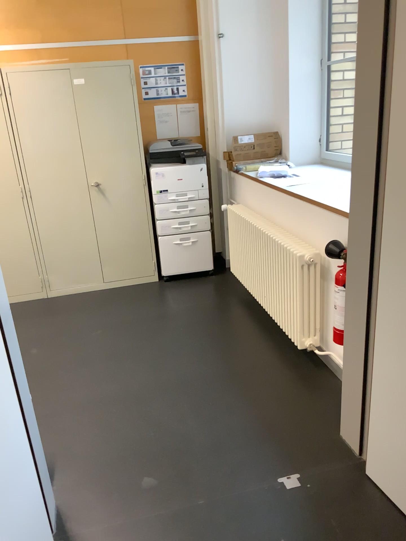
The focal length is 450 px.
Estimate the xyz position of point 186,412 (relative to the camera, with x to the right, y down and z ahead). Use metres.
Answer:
(-0.08, 0.78, 2.36)

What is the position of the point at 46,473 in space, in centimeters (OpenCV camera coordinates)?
(-64, 86, 185)

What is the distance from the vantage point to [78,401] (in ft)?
8.22

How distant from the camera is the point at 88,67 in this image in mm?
3533

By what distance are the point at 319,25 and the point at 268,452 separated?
326 centimetres

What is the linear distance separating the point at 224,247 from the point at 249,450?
8.07ft

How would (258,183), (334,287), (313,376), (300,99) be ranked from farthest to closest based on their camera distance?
(300,99) → (258,183) → (313,376) → (334,287)

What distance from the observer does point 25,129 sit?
3562 millimetres

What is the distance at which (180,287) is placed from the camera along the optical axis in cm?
401

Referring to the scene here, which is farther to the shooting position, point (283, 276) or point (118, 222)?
point (118, 222)

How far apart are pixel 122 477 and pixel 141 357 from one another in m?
1.03

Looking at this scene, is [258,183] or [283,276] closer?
[283,276]

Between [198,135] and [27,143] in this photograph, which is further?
[198,135]

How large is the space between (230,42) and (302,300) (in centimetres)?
249

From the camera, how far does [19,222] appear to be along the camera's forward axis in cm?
378

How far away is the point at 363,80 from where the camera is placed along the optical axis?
59.0 inches

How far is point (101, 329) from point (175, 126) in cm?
212

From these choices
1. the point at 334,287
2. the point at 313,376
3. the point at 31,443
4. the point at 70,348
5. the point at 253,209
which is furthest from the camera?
the point at 253,209

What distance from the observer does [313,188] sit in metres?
2.92

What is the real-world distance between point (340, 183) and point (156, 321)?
1.65 m

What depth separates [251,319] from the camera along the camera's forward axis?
3.31 m

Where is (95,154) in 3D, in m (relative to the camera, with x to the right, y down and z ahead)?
(-0.89, -0.92, 3.75)

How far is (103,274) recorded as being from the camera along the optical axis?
4.09 meters
